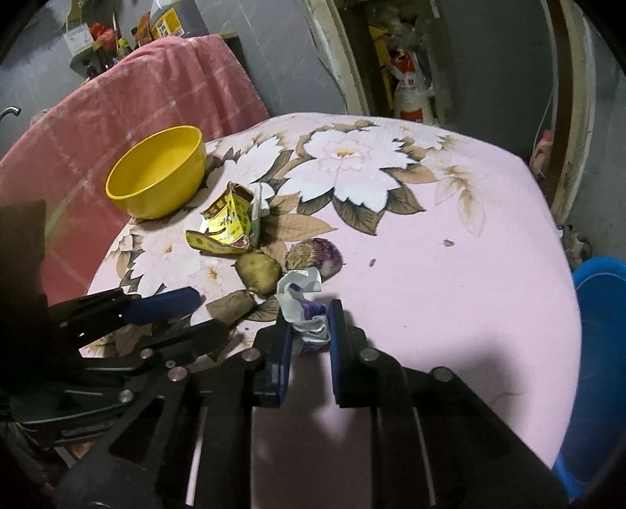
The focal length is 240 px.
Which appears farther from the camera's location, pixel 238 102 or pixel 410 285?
pixel 238 102

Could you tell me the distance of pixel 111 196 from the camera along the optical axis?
0.20 meters

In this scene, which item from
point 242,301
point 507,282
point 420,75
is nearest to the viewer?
point 507,282

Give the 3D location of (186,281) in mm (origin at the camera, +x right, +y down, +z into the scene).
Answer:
(-100, 27, 179)

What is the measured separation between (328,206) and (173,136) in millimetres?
258

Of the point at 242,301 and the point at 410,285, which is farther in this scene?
the point at 242,301

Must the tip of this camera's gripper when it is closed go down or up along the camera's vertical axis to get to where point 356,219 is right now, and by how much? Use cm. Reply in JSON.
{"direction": "up", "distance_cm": 5.7}

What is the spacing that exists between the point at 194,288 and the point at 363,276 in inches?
5.05

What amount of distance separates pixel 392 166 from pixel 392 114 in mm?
1410

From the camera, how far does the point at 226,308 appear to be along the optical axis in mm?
138

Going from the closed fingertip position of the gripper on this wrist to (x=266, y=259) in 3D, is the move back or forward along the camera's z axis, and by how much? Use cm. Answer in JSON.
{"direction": "forward", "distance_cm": 3.7}

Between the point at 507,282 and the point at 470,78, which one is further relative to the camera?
the point at 470,78

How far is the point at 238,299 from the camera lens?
14.3 centimetres

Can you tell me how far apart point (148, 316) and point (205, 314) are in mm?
42

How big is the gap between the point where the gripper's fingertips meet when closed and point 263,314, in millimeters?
33

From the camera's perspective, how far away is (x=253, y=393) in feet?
0.21

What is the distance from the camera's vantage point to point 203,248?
7.24 inches

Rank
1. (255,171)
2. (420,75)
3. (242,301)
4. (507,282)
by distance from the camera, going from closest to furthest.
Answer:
(507,282)
(242,301)
(255,171)
(420,75)

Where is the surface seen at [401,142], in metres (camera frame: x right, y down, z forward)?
(0.081, -0.092, 0.182)

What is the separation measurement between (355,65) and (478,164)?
1.686 feet

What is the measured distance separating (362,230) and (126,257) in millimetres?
250

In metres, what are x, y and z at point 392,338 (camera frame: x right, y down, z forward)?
(0.041, 0.044, 0.108)

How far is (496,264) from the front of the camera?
0.349 ft

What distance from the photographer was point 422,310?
0.362ft

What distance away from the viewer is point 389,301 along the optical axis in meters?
0.12

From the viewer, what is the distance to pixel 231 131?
45.5cm

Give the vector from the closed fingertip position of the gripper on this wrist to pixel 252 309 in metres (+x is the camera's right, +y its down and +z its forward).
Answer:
(-0.037, 0.002, 0.019)
